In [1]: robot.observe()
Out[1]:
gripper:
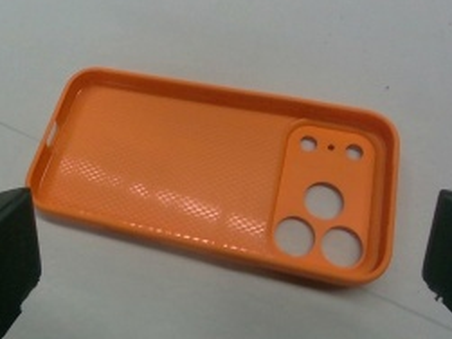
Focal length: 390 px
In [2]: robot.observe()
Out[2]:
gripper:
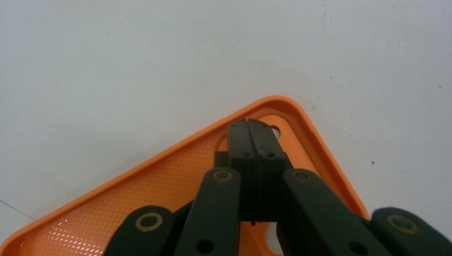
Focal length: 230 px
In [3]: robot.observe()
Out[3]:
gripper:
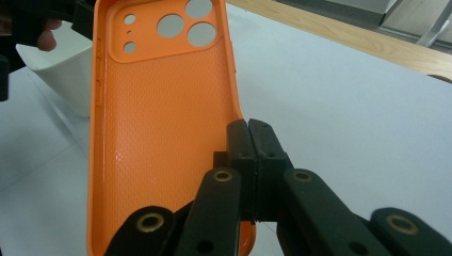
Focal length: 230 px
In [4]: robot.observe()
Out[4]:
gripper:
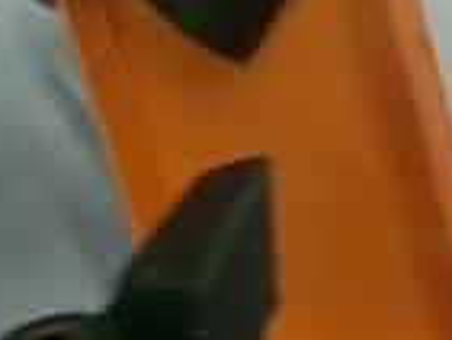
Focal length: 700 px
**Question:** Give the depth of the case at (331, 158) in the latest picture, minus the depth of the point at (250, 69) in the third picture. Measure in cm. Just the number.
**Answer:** -21.6

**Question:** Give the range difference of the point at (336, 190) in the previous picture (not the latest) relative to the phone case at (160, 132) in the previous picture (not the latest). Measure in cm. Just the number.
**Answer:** 12.1

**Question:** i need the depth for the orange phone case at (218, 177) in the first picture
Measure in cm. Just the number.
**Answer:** 17.7

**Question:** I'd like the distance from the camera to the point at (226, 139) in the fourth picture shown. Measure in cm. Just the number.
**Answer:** 16.0

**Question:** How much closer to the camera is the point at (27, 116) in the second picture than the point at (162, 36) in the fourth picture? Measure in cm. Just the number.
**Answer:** 3.9

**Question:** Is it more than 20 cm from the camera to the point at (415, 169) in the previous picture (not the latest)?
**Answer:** yes

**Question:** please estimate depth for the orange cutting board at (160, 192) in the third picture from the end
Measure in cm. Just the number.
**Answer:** 9.5

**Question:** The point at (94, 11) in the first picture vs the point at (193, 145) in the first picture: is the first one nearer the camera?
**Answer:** no

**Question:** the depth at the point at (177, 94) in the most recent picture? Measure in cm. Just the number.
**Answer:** 16.5

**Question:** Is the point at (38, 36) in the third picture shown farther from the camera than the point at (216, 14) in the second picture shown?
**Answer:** yes

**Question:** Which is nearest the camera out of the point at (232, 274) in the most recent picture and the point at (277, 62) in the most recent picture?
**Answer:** point at (232, 274) in the most recent picture

